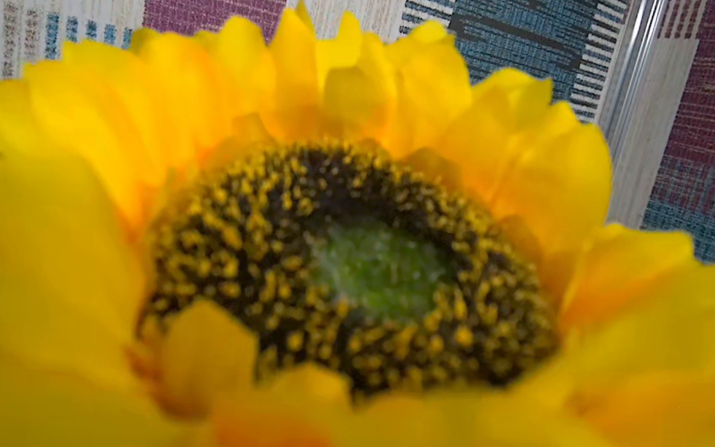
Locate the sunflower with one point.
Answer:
(343, 278)

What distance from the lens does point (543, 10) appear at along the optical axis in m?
0.653

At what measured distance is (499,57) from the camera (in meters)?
0.645

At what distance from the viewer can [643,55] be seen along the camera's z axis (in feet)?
2.446

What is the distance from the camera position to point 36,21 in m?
0.403

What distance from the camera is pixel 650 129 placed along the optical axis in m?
0.745

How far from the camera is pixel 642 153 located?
0.756 meters

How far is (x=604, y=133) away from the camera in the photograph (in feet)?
2.564

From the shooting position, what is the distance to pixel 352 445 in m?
0.060
